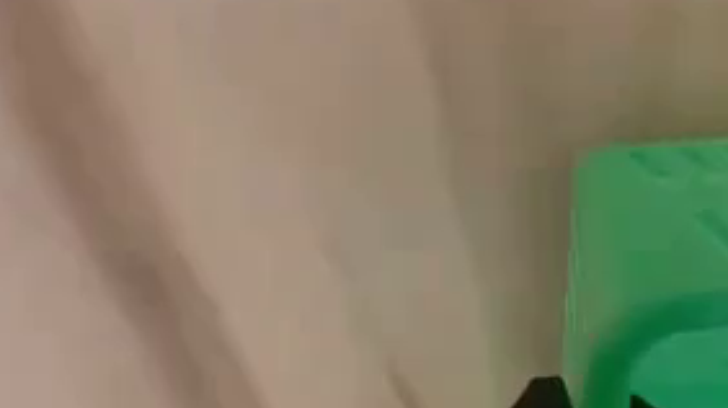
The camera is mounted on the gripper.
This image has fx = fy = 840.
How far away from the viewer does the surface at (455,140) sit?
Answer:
13.5 cm.
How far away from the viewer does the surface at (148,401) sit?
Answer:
15.3 cm.
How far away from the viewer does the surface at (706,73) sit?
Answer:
13.1 cm.
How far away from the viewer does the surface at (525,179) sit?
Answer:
13.8 cm.
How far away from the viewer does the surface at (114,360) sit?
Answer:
14.9 cm.
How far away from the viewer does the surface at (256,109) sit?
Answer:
13.1 cm.
